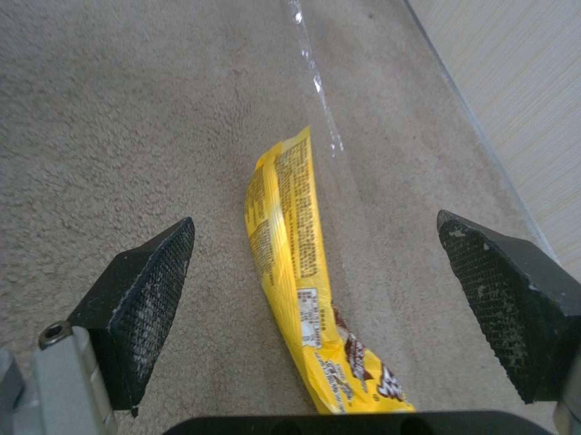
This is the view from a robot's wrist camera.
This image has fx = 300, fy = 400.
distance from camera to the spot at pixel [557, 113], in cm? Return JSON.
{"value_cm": 48.3}

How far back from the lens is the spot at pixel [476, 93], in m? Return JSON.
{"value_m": 0.614}

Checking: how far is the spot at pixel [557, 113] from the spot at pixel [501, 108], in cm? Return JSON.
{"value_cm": 9.6}

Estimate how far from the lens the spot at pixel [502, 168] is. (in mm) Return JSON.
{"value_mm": 573}

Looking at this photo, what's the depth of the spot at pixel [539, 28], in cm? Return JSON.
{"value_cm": 50.3}

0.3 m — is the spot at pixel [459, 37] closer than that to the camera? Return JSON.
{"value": false}

